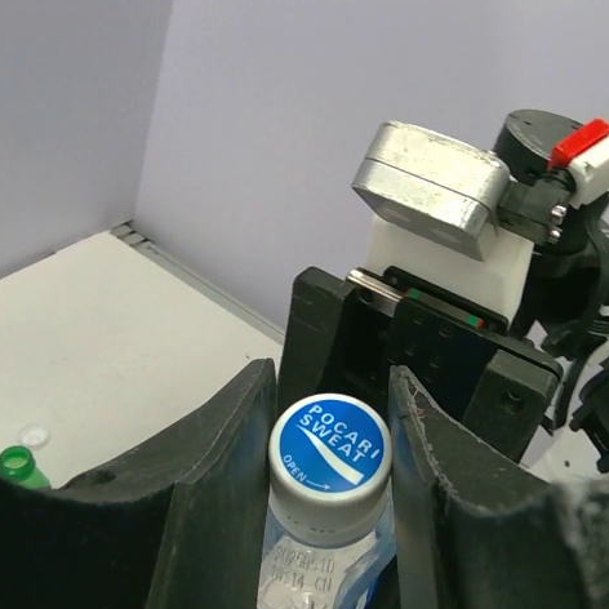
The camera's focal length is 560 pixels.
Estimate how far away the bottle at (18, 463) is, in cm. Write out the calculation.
Actual span: about 4.6 cm
Opposite edges: (1, 455), (46, 477)
Span in the image = sqrt((46 - 1)^2 + (477 - 455)^2) = 50 px
Distance = focal length * actual span / span in the image = 560 * 4.6 / 50 = 51.5 cm
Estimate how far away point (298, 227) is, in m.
0.927
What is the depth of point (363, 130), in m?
0.812
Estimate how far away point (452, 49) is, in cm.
72.0
